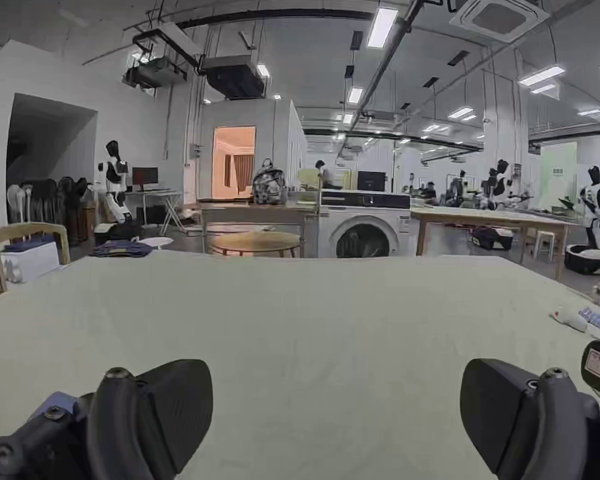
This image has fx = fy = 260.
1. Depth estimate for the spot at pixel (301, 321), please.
roughly 60 cm
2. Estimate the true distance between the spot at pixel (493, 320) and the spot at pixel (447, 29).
roughly 723 cm
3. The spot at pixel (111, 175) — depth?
roughly 312 cm
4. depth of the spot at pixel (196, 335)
roughly 52 cm
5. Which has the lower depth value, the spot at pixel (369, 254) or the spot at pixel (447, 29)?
the spot at pixel (369, 254)
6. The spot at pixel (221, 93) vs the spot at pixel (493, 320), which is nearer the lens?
the spot at pixel (493, 320)
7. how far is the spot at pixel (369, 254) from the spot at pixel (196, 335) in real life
roughly 137 cm
